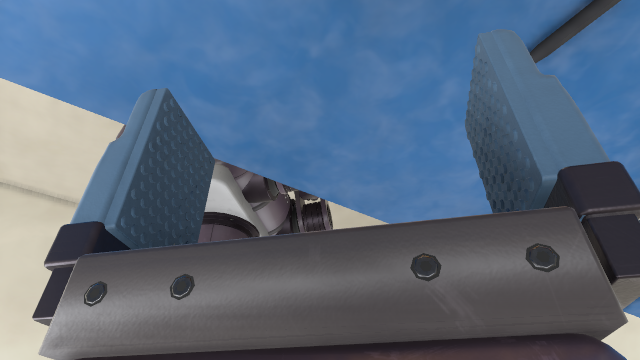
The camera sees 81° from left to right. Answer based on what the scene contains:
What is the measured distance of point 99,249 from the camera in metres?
0.089

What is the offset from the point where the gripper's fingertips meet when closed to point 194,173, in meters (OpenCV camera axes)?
(-0.045, 0.022, 0.004)

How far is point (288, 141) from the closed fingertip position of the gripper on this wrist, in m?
0.266

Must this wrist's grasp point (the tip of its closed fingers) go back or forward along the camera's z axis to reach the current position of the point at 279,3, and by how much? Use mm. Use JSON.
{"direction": "forward", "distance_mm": 147}

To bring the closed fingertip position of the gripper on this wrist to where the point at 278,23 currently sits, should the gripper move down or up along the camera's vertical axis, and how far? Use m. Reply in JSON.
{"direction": "up", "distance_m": 0.094}

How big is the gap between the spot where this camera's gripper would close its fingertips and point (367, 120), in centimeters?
24.6

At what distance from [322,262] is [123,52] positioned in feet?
1.030

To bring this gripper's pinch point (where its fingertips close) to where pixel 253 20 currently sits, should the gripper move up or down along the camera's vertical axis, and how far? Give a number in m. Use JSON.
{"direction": "up", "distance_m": 0.096}

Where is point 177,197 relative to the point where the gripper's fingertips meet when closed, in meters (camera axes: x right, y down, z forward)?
(-0.046, 0.030, -0.009)

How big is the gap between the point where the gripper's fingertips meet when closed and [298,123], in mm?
246

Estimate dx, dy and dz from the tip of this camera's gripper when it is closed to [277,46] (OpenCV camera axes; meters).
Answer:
(-0.036, -0.083, 0.175)

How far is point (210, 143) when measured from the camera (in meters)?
0.395

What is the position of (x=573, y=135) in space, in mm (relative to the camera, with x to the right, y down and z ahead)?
(53, -9, 79)

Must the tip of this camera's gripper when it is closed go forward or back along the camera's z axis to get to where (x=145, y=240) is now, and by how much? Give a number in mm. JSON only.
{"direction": "back", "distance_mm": 29}

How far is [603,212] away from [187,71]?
1.048ft

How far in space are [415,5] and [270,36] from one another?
0.366ft

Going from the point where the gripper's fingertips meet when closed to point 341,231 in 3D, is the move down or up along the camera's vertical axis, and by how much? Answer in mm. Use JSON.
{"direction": "down", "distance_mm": 34}

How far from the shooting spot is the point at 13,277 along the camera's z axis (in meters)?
1.596

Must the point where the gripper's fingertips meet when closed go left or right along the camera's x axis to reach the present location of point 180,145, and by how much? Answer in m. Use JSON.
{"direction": "left", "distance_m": 0.048}

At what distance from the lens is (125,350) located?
0.064m
